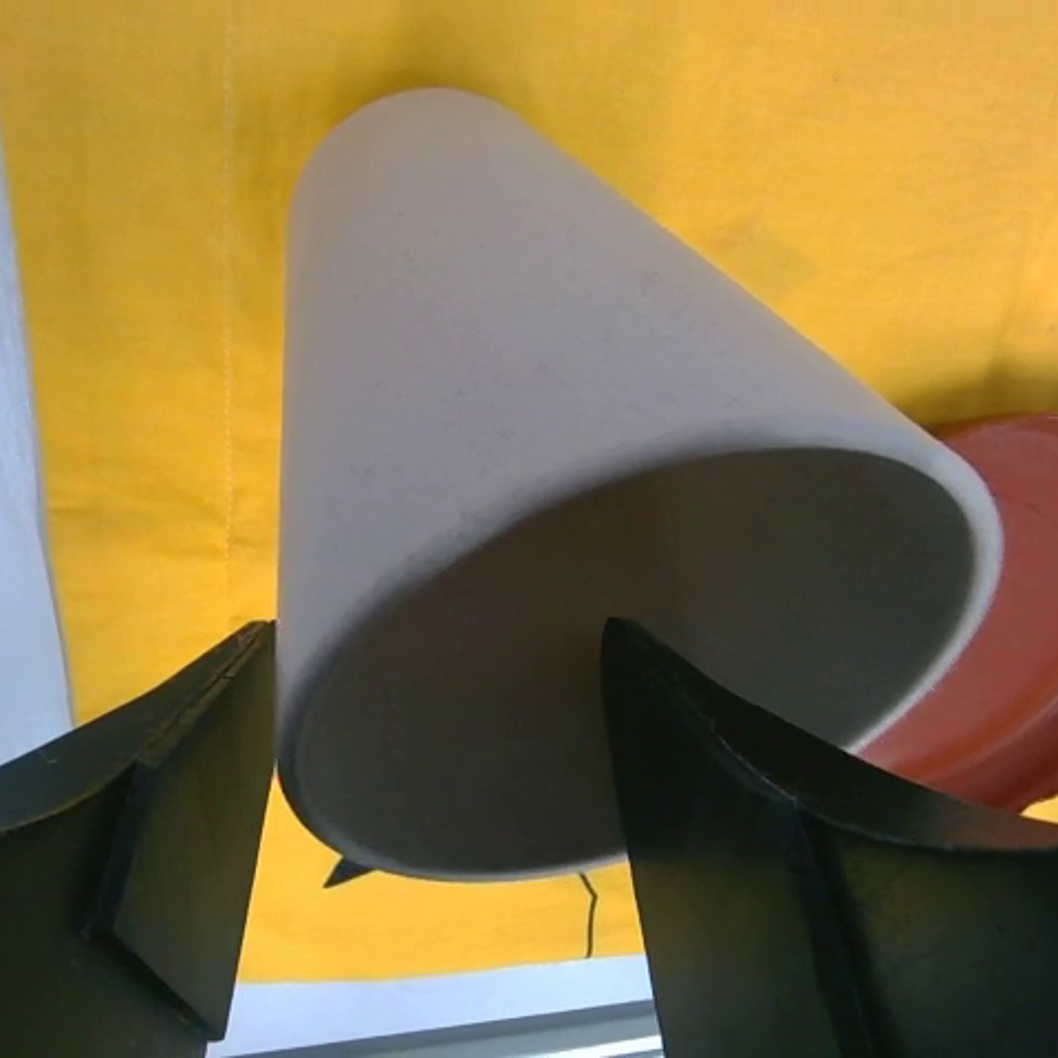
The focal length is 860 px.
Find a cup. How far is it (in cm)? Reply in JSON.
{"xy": [556, 441], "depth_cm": 8.6}
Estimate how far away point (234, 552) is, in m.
0.228
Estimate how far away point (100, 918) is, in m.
0.073
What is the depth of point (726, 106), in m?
0.191
